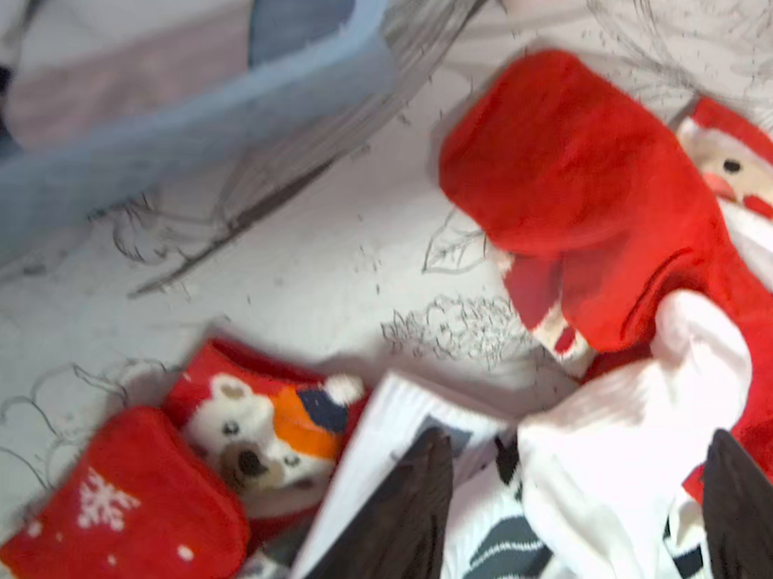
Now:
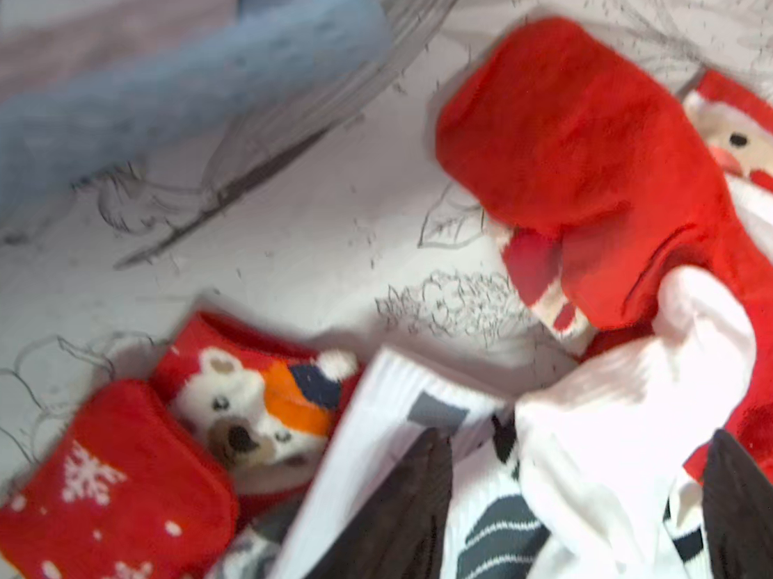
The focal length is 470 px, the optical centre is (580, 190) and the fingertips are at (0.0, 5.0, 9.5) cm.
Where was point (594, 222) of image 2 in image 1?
[592, 248]
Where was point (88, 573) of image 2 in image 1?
out of view
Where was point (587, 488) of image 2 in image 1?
[589, 508]
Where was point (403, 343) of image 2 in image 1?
[408, 368]
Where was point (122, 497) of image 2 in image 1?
[136, 522]
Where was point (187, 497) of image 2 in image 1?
[199, 521]
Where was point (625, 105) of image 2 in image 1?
[621, 136]
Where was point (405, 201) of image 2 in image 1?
[409, 228]
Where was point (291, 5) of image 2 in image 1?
[304, 53]
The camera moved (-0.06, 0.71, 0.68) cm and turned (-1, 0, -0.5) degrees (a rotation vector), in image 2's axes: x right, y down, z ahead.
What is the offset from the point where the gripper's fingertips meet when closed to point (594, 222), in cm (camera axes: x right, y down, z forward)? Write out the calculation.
Same point in image 1: (592, 248)
Lens distortion: small, but non-square pixels can throw off triangulation
Depth by eye ≈ 18.4 cm
Right of the camera = (x − centre x) × depth / focal length = (594 − 580) × 18.4 / 470 = 0.5 cm
Down from the camera = (y − centre y) × depth / focal length = (222 − 190) × 18.4 / 470 = 1.3 cm
Offset = (right, down, depth) − fingertips = (0.5, 1.3, 18.4) − (0.0, 5.0, 9.5) = (0.5, -3.7, 8.9) cm
Is that point where the fingertips would close? no
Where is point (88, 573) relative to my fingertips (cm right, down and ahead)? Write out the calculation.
Same point in image 1: out of view, so can't triangulate
Depth by eye ≈ 16.2 cm
Right of the camera ≈ -17.0 cm
Down from the camera ≈ 12.5 cm
Offset = (right, down, depth) − fingertips = (-17.0, 12.5, 16.2) − (0.0, 5.0, 9.5) = (-17.0, 7.5, 6.7) cm
Is that point where the fingertips would close? no
